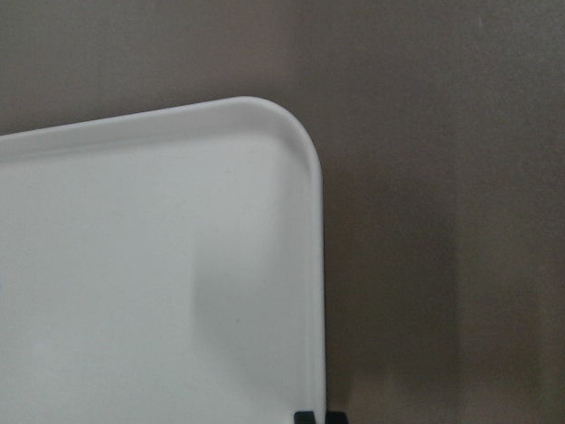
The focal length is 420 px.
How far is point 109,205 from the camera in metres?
0.217

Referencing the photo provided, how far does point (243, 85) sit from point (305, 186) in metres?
0.067

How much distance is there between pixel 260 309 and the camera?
0.184m

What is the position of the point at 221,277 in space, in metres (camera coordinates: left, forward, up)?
(0.028, 0.192, -0.030)

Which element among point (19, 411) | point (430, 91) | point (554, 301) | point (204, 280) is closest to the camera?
point (554, 301)

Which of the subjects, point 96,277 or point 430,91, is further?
point 96,277

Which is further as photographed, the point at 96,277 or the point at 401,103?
the point at 96,277

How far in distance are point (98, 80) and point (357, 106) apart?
0.169 metres

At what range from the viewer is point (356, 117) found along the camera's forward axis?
184 millimetres

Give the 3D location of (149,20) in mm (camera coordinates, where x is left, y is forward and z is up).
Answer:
(78, 245, 113)

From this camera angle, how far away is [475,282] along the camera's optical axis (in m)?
0.158

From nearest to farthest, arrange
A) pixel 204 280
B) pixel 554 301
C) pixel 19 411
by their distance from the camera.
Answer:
pixel 554 301
pixel 204 280
pixel 19 411

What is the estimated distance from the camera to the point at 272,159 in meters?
0.191

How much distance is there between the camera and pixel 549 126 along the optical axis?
0.152 m

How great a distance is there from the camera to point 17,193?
0.240 metres

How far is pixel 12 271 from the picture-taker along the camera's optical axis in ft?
0.767

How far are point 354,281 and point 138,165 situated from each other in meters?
0.123

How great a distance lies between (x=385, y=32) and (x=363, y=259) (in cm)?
9.9

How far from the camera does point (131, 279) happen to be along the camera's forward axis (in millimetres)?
207

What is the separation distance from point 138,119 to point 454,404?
0.186m

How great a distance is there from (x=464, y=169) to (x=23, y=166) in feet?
0.766

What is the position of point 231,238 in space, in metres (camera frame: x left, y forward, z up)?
(0.023, 0.193, -0.012)

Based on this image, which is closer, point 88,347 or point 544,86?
point 544,86
